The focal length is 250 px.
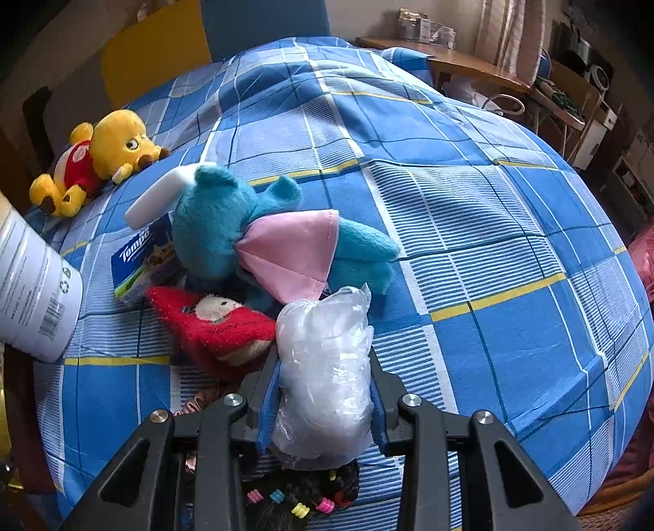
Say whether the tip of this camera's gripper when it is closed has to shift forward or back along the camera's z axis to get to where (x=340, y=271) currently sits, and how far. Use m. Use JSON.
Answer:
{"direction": "forward", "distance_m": 0.021}

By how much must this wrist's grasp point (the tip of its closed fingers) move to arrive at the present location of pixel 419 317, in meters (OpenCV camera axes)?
(0.062, -0.016, 0.024)

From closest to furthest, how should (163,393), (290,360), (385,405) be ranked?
(385,405) < (290,360) < (163,393)

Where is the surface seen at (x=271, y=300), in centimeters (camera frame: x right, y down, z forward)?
(-3.2, 0.9, 15.8)

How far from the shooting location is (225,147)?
25.7 cm

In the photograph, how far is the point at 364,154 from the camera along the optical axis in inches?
8.56

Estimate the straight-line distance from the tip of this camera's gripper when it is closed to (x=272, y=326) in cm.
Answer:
3.1

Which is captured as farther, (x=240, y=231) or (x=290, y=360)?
(x=240, y=231)

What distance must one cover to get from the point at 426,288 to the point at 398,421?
111 millimetres

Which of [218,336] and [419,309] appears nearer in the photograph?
[218,336]

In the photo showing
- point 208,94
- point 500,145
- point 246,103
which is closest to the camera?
point 500,145

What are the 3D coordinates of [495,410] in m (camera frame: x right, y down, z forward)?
(0.110, 0.079, 0.116)

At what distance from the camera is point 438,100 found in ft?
0.948

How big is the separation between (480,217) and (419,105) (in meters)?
0.229

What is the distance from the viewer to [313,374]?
96 mm

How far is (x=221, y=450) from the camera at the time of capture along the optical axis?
0.053m

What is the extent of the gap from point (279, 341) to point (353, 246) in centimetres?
7.0

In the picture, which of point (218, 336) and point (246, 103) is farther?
point (246, 103)

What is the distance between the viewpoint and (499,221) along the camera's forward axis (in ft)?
0.593

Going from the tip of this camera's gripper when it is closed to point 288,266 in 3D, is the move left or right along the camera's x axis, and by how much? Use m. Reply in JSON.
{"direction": "left", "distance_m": 0.020}

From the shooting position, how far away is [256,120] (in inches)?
11.21

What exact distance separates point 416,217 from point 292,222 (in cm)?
10.5

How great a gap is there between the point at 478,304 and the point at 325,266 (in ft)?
0.361

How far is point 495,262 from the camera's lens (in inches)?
6.49

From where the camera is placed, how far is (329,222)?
142 mm

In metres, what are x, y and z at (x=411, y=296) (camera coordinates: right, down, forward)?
(0.060, 0.007, 0.160)

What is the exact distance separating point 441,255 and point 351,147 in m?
0.142
